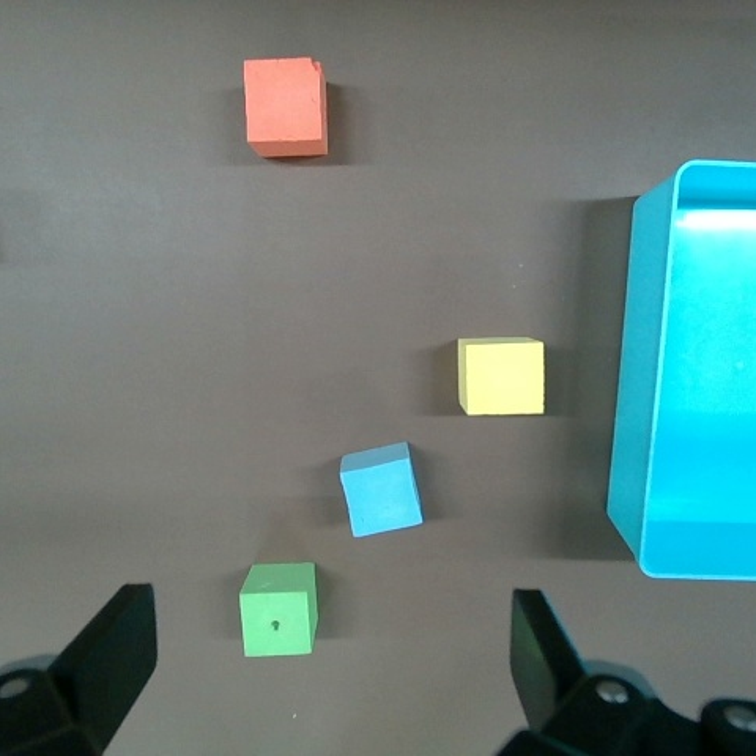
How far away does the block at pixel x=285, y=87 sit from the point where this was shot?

46.9 centimeters

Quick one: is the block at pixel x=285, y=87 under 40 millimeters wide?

No

